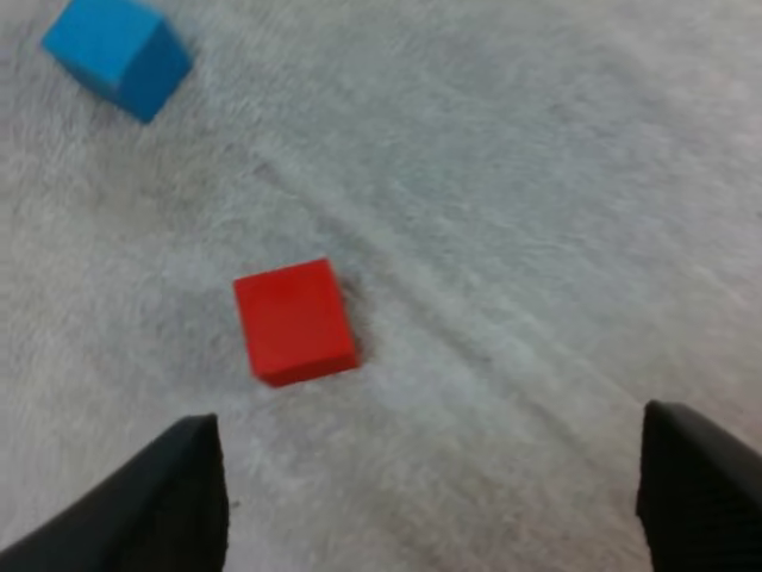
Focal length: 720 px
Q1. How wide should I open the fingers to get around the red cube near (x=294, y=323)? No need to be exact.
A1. About 4 cm.

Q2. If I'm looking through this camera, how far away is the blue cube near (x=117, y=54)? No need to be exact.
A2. About 33 cm.

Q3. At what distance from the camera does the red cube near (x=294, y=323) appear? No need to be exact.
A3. About 30 cm.

